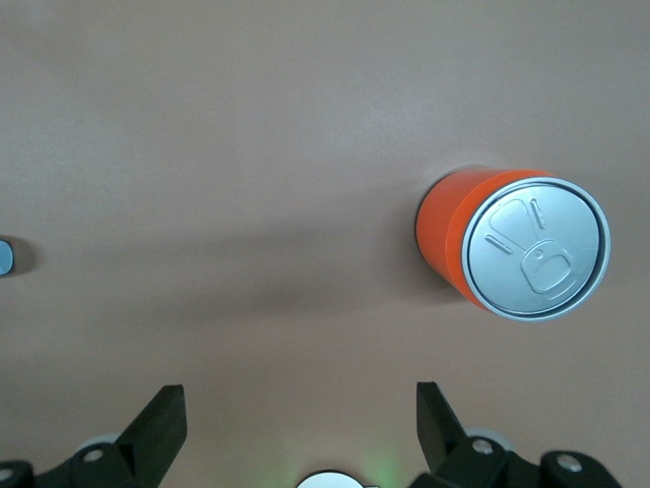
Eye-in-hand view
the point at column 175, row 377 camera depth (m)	0.697
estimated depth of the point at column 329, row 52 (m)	0.581
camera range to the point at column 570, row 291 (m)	0.446
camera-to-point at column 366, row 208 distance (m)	0.629
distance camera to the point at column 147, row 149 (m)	0.616
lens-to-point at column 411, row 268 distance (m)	0.648
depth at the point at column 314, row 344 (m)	0.679
